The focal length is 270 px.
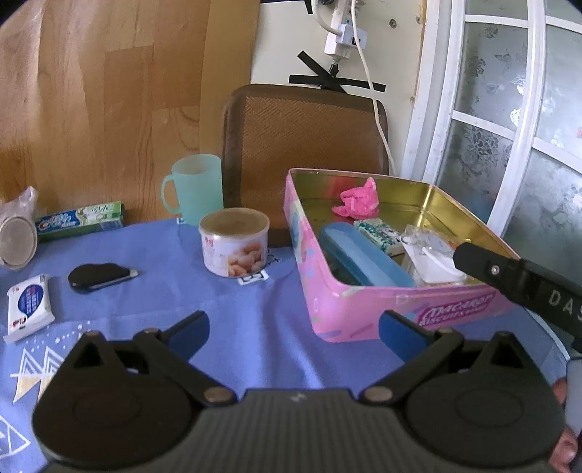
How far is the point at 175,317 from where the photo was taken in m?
0.25

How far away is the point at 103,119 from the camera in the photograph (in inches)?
13.21

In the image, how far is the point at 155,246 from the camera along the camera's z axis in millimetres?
347

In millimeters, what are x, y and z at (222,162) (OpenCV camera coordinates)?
(-133, -156, 452)

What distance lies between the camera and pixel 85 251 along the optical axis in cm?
31.5

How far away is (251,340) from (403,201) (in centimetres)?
42.2

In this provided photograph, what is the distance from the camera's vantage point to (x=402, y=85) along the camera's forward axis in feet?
1.73

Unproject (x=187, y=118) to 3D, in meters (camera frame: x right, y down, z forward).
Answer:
(-0.192, -0.229, 0.404)

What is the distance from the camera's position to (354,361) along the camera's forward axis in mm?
225

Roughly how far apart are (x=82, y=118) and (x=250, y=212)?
36.0 cm

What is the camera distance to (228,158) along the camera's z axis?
449 millimetres

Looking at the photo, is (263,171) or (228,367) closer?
(228,367)

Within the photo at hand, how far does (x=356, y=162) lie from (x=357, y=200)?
0.502 feet

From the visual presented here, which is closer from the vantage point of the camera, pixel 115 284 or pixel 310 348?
pixel 310 348

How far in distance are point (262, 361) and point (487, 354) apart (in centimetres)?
18.1

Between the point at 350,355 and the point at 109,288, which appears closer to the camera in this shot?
the point at 350,355

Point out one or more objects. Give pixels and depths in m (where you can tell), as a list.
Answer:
- blue case [364, 256]: 0.295 m
- pink fluffy wad [358, 198]: 0.434 m
- small green-patterned packet [378, 233]: 0.372 m
- white tissue pack [29, 307]

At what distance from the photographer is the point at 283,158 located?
0.48 metres
